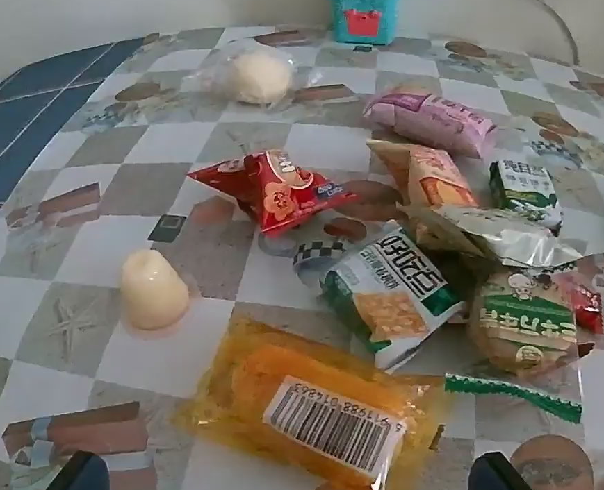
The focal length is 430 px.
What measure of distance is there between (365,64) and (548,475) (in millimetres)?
421

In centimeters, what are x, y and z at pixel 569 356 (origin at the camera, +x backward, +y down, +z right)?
(-16.3, 4.4, 12.3)

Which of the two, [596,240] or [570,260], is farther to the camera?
[596,240]

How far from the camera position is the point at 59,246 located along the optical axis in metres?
0.28

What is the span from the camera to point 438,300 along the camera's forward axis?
0.20m

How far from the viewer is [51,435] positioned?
7.21 inches

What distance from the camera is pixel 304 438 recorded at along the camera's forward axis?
14.4 centimetres

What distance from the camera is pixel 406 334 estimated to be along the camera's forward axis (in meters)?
0.19

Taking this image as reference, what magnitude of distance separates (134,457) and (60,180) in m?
0.27

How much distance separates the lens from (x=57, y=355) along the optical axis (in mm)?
217

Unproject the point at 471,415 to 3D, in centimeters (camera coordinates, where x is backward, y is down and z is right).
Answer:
(-18.5, 8.0, 8.5)

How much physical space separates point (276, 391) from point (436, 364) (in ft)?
0.30

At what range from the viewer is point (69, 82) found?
1.625ft

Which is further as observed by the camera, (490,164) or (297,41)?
(297,41)

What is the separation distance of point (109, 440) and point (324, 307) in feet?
0.44

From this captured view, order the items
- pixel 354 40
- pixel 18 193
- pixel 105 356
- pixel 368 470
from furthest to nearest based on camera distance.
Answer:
1. pixel 354 40
2. pixel 18 193
3. pixel 105 356
4. pixel 368 470

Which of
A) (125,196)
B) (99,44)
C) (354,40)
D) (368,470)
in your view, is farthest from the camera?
(99,44)

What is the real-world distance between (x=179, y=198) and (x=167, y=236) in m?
0.04

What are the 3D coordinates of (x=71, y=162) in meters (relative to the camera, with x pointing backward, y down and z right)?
(-0.351, -0.086, -0.209)

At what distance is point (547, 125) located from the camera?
367 millimetres

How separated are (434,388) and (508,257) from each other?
69 millimetres

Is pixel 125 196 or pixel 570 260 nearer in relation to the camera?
pixel 570 260

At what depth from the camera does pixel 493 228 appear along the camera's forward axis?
0.18 m
